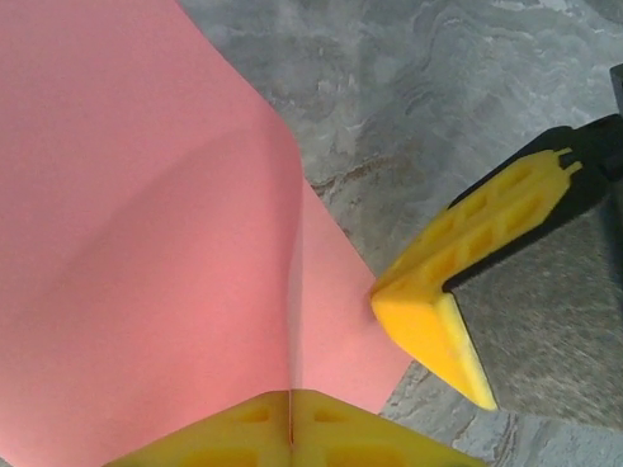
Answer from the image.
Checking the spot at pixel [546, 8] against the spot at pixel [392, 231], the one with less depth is the spot at pixel [392, 231].
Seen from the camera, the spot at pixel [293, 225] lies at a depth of 0.140 m.
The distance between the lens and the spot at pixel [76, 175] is 0.107 m.
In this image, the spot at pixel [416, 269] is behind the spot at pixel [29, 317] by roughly 0.036 m.
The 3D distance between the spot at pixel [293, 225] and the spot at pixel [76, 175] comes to 0.058 m.
